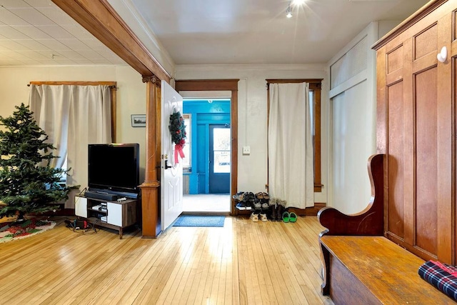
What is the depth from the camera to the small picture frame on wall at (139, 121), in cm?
359.5
